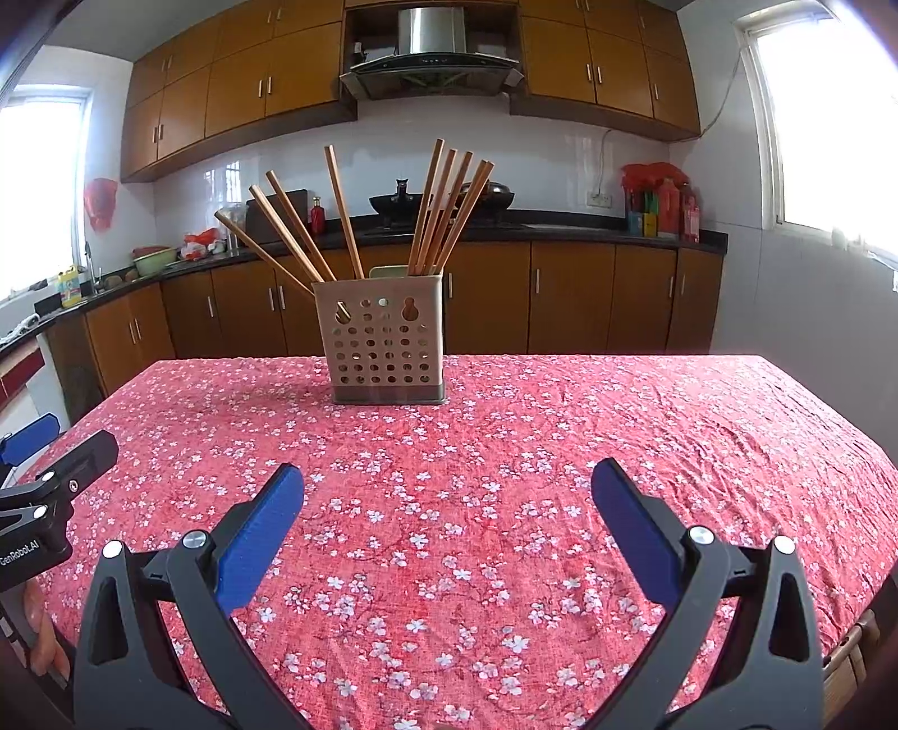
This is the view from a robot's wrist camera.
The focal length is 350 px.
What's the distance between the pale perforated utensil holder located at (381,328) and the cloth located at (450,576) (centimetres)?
Approximately 24.3 cm

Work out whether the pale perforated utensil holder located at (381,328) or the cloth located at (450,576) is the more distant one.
The pale perforated utensil holder

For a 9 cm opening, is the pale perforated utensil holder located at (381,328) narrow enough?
No

